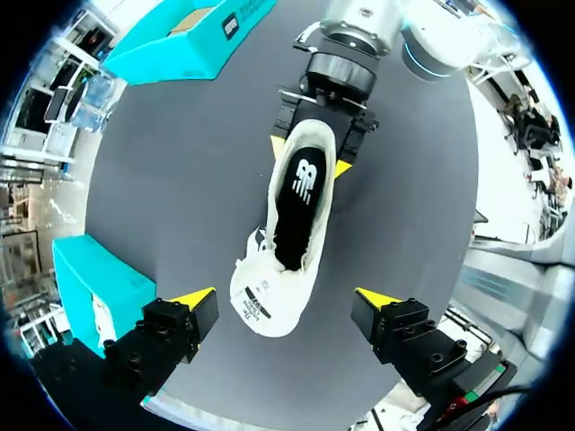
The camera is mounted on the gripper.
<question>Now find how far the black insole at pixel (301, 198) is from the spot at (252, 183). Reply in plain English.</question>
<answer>As the crow flies, the spot at (252, 183) to the black insole at pixel (301, 198) is 88 mm.</answer>
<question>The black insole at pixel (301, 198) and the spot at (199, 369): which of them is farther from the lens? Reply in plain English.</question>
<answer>Between the black insole at pixel (301, 198) and the spot at (199, 369), the one lying at greater depth is the spot at (199, 369).</answer>
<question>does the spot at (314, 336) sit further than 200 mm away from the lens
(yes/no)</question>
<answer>Yes.</answer>
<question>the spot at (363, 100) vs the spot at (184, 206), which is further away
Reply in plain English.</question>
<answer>In terms of distance to the camera, between the spot at (363, 100) and the spot at (184, 206) the larger belongs to the spot at (184, 206).</answer>
